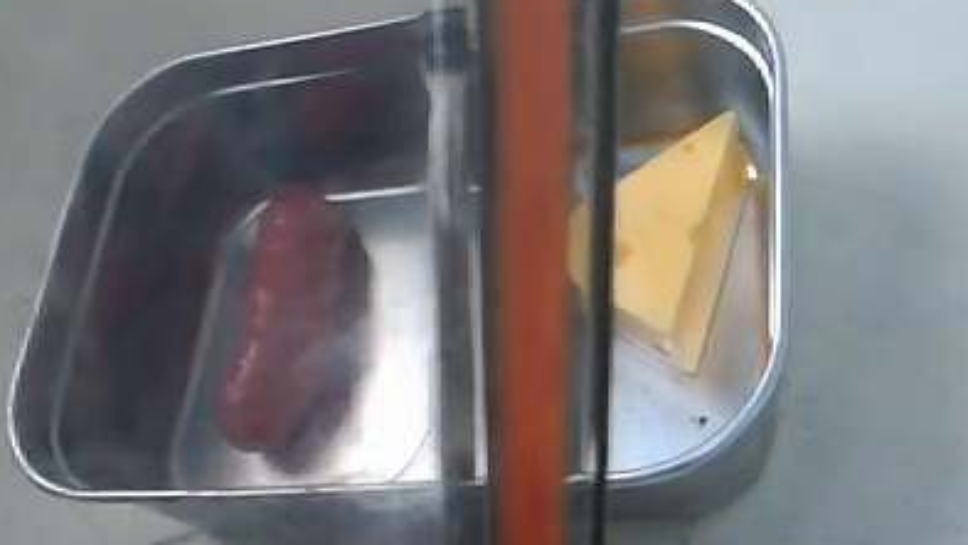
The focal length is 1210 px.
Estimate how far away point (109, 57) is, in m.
0.49
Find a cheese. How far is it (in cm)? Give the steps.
Pixel: (676, 220)
Edges: (642, 342), (697, 130)
Apparent span = sqrt((697 - 642)^2 + (342 - 130)^2) = 219 px
True span ≈ 6.2 cm
Distance = focal length * true span / apparent span = 1210 * 6.2 / 219 = 34.3 cm
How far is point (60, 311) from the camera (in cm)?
36.0
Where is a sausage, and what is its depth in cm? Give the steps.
Pixel: (291, 368)
Edges: (272, 454), (329, 206)
Apparent span = sqrt((329 - 272)^2 + (454 - 206)^2) = 254 px
True span ≈ 8.7 cm
Distance = focal length * true span / apparent span = 1210 * 8.7 / 254 = 41.4 cm
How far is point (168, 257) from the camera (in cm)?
39.7
